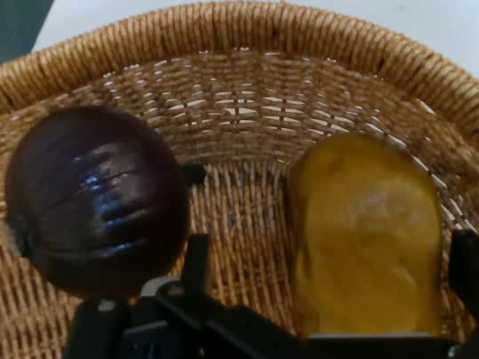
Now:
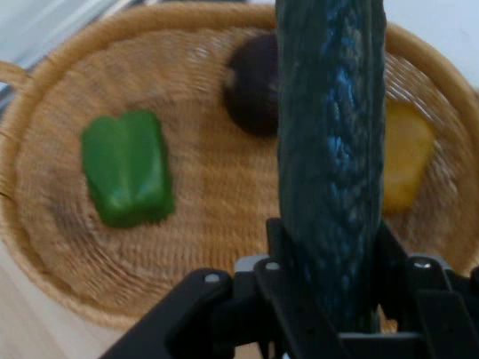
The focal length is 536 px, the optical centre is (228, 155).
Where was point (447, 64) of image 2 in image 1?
[404, 44]
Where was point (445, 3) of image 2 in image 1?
out of view
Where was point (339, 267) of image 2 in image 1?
out of view
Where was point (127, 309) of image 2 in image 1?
out of view
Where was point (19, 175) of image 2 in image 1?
out of view
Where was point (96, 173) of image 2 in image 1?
out of view
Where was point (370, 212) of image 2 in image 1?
moved
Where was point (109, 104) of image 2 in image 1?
out of view
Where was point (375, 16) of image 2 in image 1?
moved
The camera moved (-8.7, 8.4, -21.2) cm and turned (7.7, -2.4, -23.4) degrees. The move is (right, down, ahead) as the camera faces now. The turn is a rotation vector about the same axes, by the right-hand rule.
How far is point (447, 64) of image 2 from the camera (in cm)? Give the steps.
In image 1: (404, 44)
Lens distortion: small
Corrected for the turn = (404, 44) rotated by (-7.7, 2.4, 23.4) degrees = (442, 198)
Shift in y = 198 - 64 = 134 px
Pixels from centre = 198 - 155 = 43 px
Depth = (focal length * move down - pixels from centre * move ahead) / shift = (536 * 8.4 - 43 * (-21.2)) / 134 = (4502.4 - (-911.6)) / 134 = 5414 / 134 = 40.4 cm
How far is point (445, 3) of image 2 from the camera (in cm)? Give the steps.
In image 1: out of view, so can't triangulate
Depth: about 52.5 cm
